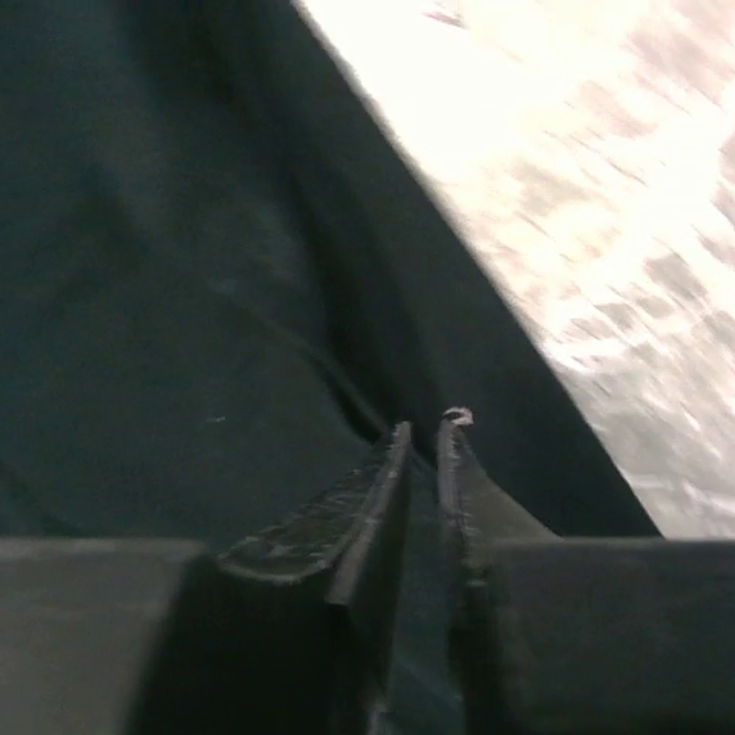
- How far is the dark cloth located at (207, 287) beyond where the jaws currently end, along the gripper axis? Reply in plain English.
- The forward distance from the fingertips along the approach axis to the dark cloth located at (207, 287) is 6.2 centimeters.
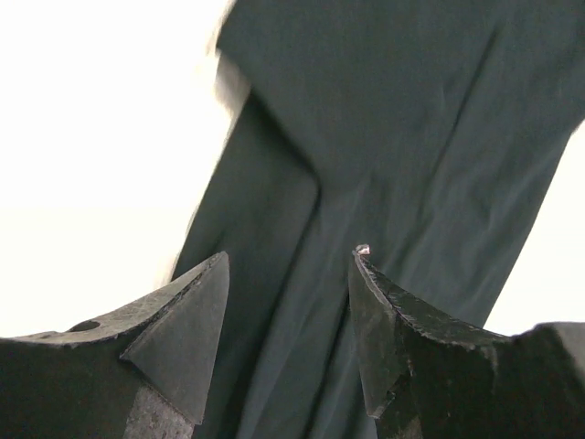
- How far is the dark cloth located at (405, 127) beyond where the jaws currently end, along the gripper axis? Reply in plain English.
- The forward distance from the fingertips along the approach axis to the dark cloth located at (405, 127) is 10.0 centimeters.
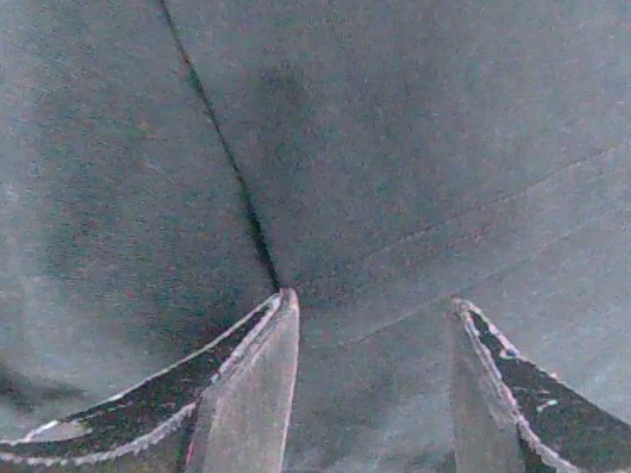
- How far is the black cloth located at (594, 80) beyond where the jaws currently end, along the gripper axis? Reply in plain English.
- The forward distance from the fingertips along the approach axis to the black cloth located at (594, 80) is 6.0 centimeters.
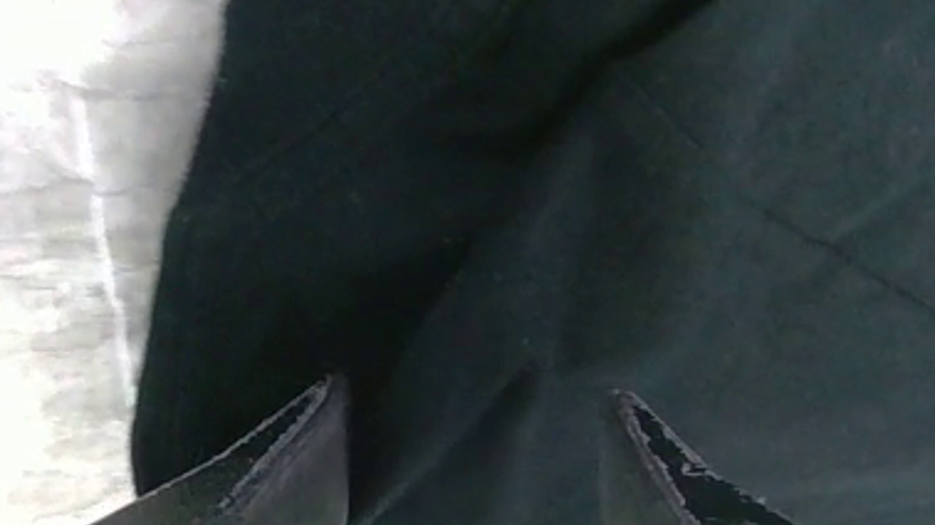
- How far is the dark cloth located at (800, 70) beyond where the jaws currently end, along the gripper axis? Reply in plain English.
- The forward distance from the fingertips along the approach axis to the dark cloth located at (800, 70) is 3.9 centimeters.
